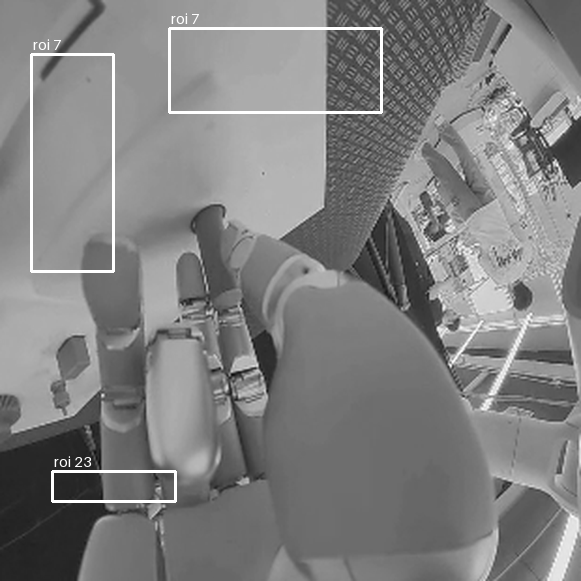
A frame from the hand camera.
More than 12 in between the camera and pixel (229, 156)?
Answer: no
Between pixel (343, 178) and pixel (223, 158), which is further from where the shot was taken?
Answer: pixel (343, 178)
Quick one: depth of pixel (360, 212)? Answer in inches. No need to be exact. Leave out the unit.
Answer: 13
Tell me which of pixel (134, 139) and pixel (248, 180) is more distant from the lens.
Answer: pixel (248, 180)
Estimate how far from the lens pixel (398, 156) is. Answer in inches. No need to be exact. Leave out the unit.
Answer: 9
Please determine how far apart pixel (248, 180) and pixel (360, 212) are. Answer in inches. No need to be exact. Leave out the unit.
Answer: 8
